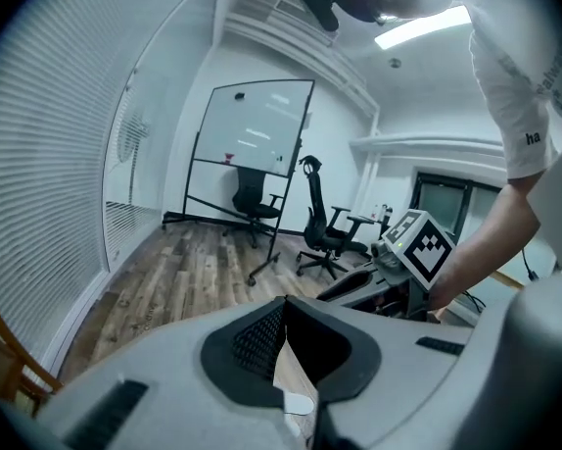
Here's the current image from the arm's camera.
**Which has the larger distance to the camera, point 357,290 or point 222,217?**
Point 222,217

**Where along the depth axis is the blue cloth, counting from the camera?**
Not visible

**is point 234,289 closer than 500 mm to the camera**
No

